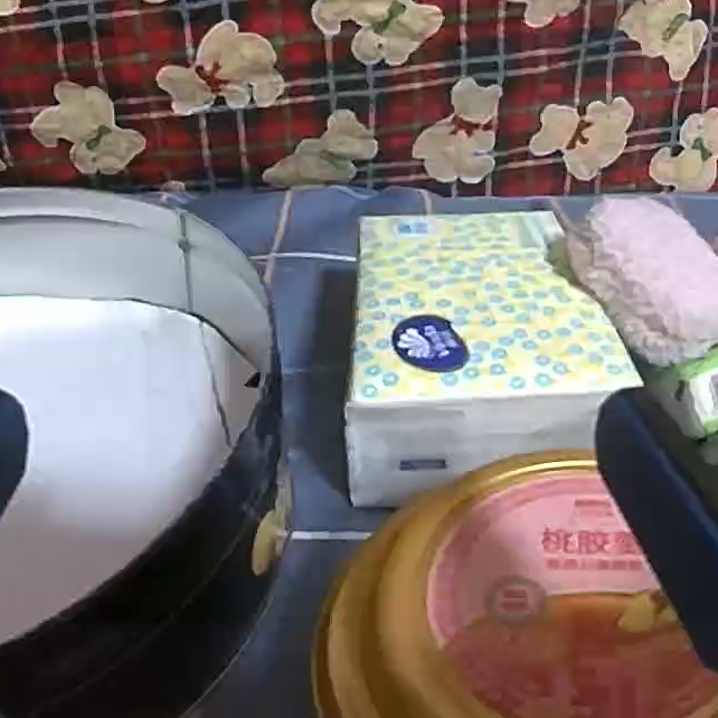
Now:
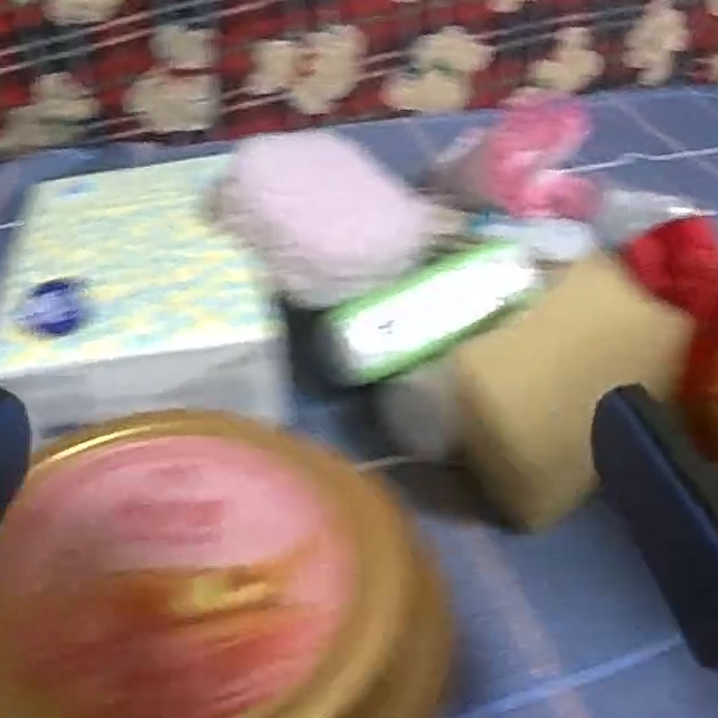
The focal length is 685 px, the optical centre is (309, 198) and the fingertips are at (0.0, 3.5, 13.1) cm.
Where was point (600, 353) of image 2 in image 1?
out of view
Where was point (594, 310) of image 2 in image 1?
out of view
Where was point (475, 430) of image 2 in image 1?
out of view
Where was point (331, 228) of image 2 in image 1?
[682, 292]
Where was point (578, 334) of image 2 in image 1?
out of view
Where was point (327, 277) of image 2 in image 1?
[677, 337]
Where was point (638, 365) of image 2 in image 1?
out of view
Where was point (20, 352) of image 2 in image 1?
[400, 383]
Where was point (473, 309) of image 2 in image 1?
out of view
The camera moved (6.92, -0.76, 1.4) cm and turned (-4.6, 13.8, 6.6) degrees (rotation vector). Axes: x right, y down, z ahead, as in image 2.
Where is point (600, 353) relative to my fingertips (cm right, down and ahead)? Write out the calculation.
In image 1: out of view, so can't triangulate
Estimated depth: about 16.4 cm
Right of the camera: about 7.6 cm
Down from the camera: about 4.0 cm
Offset = (right, down, depth) - fingertips = (7.6, 4.0, 16.4) - (0.0, 3.5, 13.1) = (7.6, 0.5, 3.3) cm
Would the fingertips close on that exact spot? no
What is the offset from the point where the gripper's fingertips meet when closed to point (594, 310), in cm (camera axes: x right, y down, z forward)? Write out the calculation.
In image 1: out of view, so can't triangulate
Estimated depth: about 17.0 cm
Right of the camera: about 7.6 cm
Down from the camera: about 3.0 cm
Offset = (right, down, depth) - fingertips = (7.6, 3.0, 17.0) - (0.0, 3.5, 13.1) = (7.6, -0.5, 3.9) cm
Would the fingertips close on that exact spot? no
